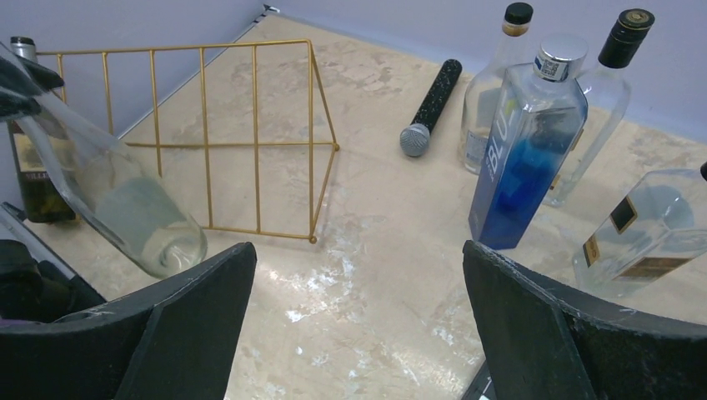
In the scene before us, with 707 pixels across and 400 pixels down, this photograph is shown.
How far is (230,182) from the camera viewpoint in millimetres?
645

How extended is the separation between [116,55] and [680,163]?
1.038m

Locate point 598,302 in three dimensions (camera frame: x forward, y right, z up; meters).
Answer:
(0.082, 0.055, -0.022)

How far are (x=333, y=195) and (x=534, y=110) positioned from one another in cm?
36.7

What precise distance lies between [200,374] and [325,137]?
593 mm

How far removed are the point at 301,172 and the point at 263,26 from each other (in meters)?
0.492

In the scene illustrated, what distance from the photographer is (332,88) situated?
2.432 feet

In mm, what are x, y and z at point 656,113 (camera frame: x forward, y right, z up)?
(604, 501, 154)

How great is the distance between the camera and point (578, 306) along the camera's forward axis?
8.1 cm

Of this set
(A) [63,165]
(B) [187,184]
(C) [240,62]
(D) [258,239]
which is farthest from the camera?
(C) [240,62]

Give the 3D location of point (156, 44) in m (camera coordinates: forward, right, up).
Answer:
(0.786, -0.447, 0.352)

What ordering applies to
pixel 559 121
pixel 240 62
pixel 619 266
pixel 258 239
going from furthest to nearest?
pixel 240 62 → pixel 258 239 → pixel 619 266 → pixel 559 121

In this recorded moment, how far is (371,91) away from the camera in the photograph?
2.371 ft

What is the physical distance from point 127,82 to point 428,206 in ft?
2.263

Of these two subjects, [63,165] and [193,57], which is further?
[193,57]

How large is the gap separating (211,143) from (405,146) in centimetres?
37.9

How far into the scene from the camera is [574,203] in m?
0.540

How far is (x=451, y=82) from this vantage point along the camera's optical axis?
2.188 ft

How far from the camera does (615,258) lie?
1.298 ft

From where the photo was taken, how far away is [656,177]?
0.334m

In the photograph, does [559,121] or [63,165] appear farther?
[63,165]

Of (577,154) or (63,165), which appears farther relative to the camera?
(577,154)

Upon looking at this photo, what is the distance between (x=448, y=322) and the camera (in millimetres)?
474
